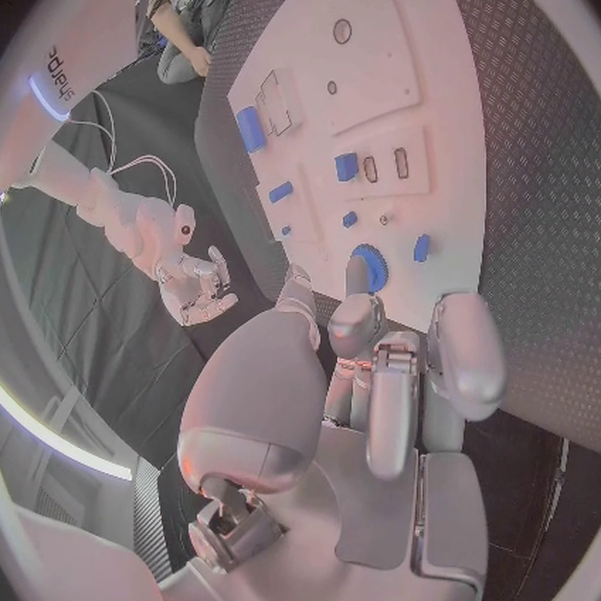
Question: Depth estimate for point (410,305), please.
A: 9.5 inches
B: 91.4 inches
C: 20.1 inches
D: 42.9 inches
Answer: A

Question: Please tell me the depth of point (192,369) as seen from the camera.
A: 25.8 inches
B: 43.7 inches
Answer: B

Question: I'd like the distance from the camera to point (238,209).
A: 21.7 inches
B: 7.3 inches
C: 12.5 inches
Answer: A

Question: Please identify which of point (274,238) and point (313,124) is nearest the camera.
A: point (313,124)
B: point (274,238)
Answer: A

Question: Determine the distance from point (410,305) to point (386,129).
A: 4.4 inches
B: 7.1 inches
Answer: B

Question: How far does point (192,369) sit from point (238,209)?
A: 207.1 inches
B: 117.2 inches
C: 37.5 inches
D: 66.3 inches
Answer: C

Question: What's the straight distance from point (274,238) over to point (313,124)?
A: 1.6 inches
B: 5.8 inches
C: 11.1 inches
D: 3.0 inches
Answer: C

